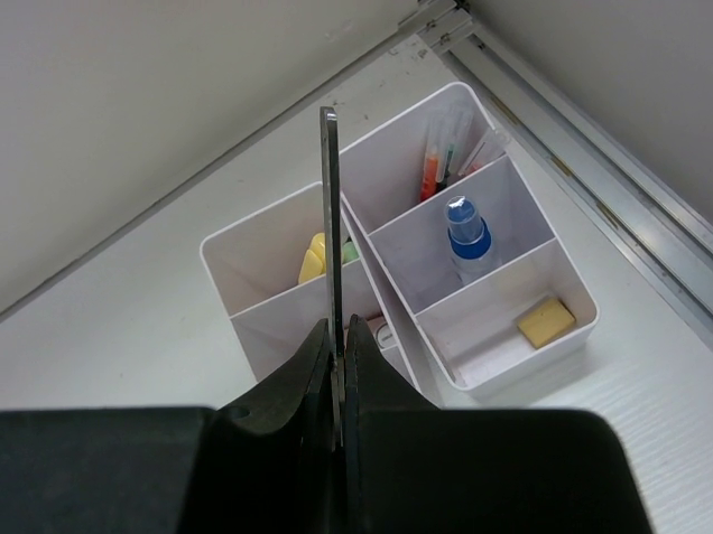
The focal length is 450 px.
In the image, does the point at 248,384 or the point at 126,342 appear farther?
the point at 126,342

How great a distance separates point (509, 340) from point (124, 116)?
416 millimetres

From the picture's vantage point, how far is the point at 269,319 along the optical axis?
287 millimetres

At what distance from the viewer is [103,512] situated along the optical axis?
0.029m

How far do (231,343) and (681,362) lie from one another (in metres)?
0.348

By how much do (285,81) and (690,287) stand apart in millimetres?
421

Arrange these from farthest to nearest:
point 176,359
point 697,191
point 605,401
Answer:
point 176,359
point 697,191
point 605,401

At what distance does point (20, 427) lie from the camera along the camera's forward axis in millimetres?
33

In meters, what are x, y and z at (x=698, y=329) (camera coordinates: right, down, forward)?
(0.231, 0.042, 0.293)

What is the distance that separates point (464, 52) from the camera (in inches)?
17.92

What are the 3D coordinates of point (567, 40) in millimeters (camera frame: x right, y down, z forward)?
(182, -195, 378)

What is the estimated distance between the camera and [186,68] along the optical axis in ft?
1.409

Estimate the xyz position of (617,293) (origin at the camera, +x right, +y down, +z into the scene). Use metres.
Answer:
(0.183, 0.019, 0.307)

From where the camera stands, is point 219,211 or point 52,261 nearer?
point 219,211

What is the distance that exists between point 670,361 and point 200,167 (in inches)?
19.34

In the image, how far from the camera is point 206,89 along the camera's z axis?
454mm

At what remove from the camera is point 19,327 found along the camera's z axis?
52.5cm

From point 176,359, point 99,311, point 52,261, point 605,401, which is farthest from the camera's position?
point 52,261

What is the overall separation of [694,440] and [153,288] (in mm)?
475

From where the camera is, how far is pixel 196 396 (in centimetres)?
40.0

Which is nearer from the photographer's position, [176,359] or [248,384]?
[248,384]

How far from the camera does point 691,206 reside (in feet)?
1.096

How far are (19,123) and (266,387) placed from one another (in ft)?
1.500
